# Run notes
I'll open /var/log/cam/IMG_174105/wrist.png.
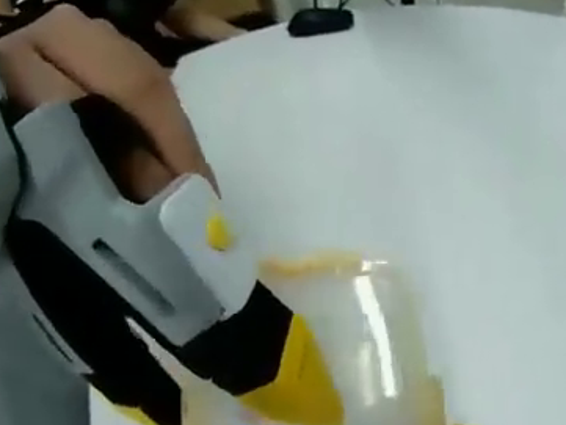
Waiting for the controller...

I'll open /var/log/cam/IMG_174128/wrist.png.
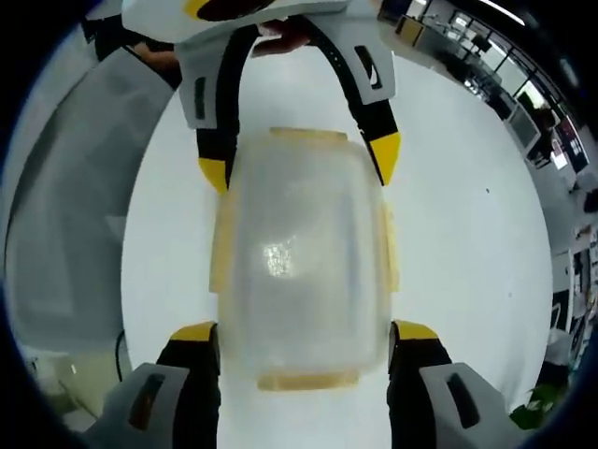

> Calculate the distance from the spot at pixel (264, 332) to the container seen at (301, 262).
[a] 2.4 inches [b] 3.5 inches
[a] 2.4 inches
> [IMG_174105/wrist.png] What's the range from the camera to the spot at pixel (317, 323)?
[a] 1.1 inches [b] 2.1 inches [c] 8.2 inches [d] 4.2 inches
[c] 8.2 inches
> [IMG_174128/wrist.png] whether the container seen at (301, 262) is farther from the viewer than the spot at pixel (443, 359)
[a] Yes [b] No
[a] Yes
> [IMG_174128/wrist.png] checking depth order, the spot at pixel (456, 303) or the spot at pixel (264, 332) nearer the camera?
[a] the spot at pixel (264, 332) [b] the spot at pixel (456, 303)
[a] the spot at pixel (264, 332)
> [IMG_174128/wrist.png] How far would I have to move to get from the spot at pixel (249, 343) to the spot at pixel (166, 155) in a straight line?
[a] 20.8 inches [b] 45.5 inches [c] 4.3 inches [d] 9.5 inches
[d] 9.5 inches
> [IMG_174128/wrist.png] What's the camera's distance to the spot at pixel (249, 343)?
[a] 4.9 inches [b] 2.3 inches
[a] 4.9 inches
